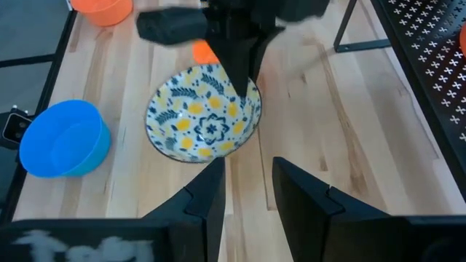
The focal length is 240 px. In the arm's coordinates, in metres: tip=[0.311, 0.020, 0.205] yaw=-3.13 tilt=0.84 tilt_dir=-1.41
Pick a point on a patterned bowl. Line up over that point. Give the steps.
Patterned bowl: pixel (201, 120)
Spot straight below the gripper: (267, 220)
Gap right in the image ~ -0.070 m
Gap up in the image ~ 0.106 m
Image right, in the arm's axes = (cos(yaw), sin(yaw)) = (cos(-3.13), sin(-3.13)) = (-1.000, -0.012)
Image up, in the arm's axes = (-sin(yaw), cos(yaw)) = (0.012, -1.000)
Move = gap right * image right + gap up * image up = -0.070 * (-1.000, -0.012) + 0.106 * (0.012, -1.000) = (0.071, -0.105) m
Target = tip + move = (0.311, 0.020) + (0.071, -0.105) = (0.382, -0.085) m
Distance to move = sqrt(0.071**2 + (-0.105)**2) = 0.127 m
Already lined up (within 0.02 m)? 0.127 >= 0.02, so no
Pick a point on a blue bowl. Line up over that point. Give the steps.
Blue bowl: pixel (65, 141)
Spot straight below the gripper: (267, 220)
Gap right in the image ~ -0.311 m
Gap up in the image ~ 0.119 m
Image right, in the arm's axes = (cos(yaw), sin(yaw)) = (cos(-3.13), sin(-3.13)) = (-1.000, -0.012)
Image up, in the arm's axes = (-sin(yaw), cos(yaw)) = (0.012, -1.000)
Move = gap right * image right + gap up * image up = -0.311 * (-1.000, -0.012) + 0.119 * (0.012, -1.000) = (0.312, -0.115) m
Target = tip + move = (0.311, 0.020) + (0.312, -0.115) = (0.623, -0.095) m
Distance to move = sqrt(0.312**2 + (-0.115)**2) = 0.333 m
Already lined up (within 0.02 m)? 0.333 >= 0.02, so no
